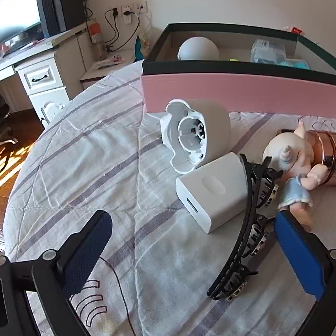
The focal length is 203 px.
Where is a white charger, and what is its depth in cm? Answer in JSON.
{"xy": [212, 191], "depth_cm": 12.5}
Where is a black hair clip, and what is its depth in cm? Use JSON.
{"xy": [245, 231], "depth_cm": 10.3}
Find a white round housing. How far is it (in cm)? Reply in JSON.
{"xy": [196, 138], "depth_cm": 15.7}
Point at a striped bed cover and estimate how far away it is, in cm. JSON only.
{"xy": [90, 168], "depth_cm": 16.2}
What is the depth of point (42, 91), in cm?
84.6
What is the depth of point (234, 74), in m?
0.19
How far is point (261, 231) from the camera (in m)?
0.11
